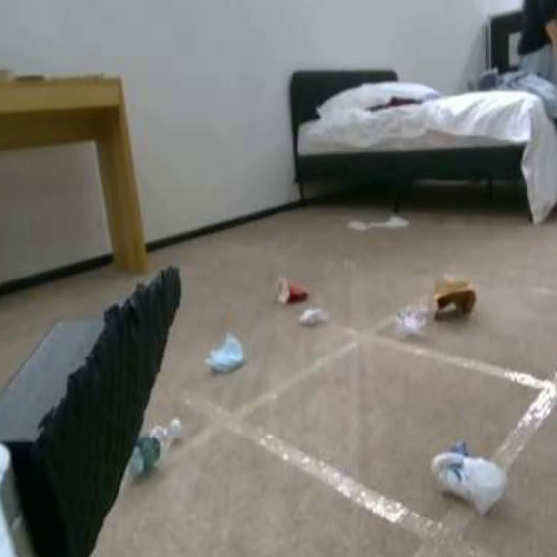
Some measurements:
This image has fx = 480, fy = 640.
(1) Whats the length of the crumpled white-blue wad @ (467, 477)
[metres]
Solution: 0.131 m.
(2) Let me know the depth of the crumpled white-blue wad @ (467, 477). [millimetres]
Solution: 860 mm.
